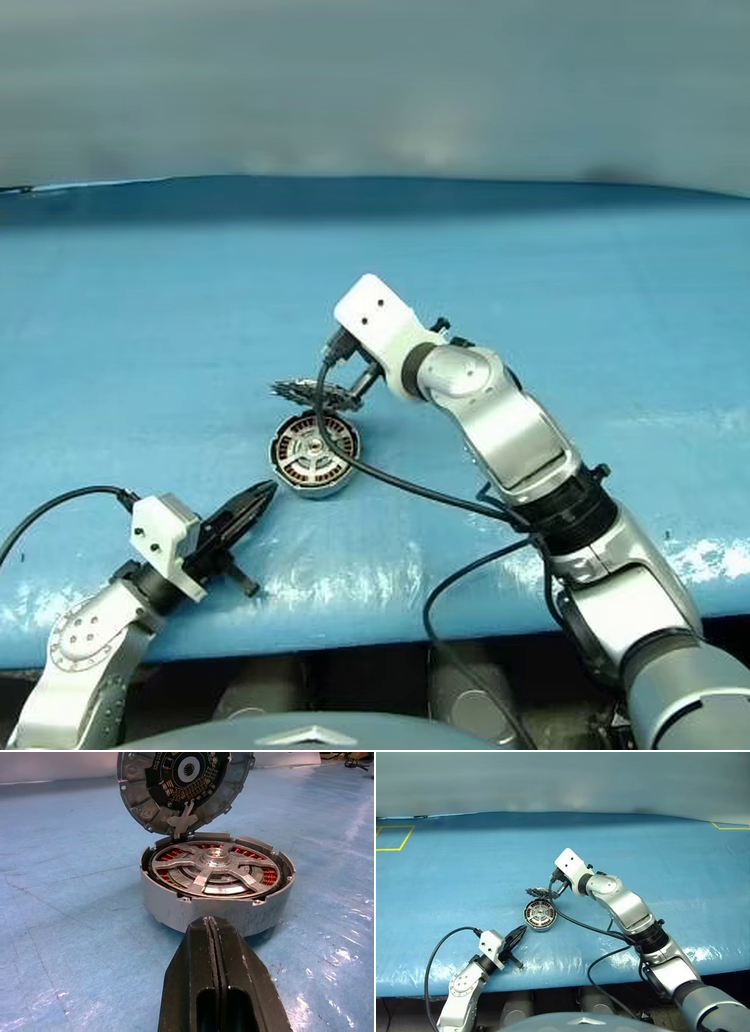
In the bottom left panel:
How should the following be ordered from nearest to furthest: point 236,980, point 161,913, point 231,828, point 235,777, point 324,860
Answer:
1. point 236,980
2. point 161,913
3. point 235,777
4. point 324,860
5. point 231,828

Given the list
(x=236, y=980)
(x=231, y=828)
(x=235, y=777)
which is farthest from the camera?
(x=231, y=828)

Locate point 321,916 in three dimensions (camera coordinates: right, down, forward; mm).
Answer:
(92, 16, 156)

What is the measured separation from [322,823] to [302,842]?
0.281 ft

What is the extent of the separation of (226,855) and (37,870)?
16.0 cm

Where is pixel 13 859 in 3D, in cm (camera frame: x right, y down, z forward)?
(-15.7, -3.1, 20.5)

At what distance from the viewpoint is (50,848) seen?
0.733 feet

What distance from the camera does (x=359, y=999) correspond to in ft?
0.352

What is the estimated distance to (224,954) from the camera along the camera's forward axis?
0.232 ft

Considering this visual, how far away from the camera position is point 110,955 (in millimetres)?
123

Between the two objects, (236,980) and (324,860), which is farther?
(324,860)

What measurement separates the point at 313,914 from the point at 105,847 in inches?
7.56

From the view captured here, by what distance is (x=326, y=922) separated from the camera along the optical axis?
152 mm

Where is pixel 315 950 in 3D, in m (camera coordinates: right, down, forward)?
(0.073, 0.033, 0.131)

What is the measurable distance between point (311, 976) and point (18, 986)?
0.143m

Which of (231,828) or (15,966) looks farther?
(231,828)

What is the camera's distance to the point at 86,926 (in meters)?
0.140

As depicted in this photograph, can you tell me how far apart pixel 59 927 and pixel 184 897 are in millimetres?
83

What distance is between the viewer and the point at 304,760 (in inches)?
32.04

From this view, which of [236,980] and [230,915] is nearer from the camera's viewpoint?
[236,980]

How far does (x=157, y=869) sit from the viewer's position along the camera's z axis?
0.136 metres

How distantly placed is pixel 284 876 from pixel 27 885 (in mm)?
184

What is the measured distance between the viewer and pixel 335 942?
137 millimetres
